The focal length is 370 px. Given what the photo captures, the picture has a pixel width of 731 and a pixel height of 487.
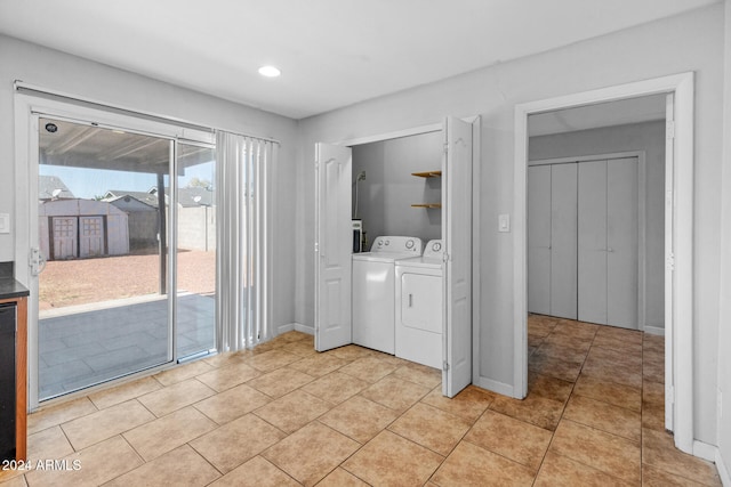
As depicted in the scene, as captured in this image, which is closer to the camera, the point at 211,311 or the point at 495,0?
the point at 495,0

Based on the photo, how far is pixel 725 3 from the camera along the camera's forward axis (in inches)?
78.1

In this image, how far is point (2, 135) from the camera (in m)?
2.37

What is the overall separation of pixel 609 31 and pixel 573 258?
10.7ft

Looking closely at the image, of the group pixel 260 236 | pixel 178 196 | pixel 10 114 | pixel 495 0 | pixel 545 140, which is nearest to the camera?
pixel 495 0

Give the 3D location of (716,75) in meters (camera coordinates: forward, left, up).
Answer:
(2.03, -1.91, 0.92)

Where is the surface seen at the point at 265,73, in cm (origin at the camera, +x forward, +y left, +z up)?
(298, 80, 136)

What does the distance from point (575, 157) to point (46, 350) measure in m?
5.75

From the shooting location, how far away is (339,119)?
394cm

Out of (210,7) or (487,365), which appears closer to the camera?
(210,7)

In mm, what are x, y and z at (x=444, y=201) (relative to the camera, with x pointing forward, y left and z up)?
(2725, -581, 309)

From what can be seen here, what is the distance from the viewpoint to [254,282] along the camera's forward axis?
152 inches

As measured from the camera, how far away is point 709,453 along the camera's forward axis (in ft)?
6.62

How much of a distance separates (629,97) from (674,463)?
210 cm

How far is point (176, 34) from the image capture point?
92.9 inches

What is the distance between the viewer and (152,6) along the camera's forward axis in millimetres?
2043

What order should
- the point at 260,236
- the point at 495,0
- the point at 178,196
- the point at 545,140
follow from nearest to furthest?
1. the point at 495,0
2. the point at 178,196
3. the point at 260,236
4. the point at 545,140

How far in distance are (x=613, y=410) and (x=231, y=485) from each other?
2.48 meters

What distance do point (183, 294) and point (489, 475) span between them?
2.90m

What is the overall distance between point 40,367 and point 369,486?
2.47m

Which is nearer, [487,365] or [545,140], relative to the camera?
[487,365]

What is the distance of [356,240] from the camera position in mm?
4145

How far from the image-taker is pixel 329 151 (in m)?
3.67
